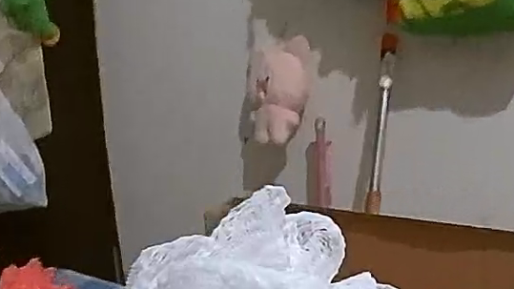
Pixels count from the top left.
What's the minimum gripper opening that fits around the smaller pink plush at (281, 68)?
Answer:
Looks like 0.15 m.
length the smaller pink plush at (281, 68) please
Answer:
I make the smaller pink plush at (281, 68) about 0.26 m.
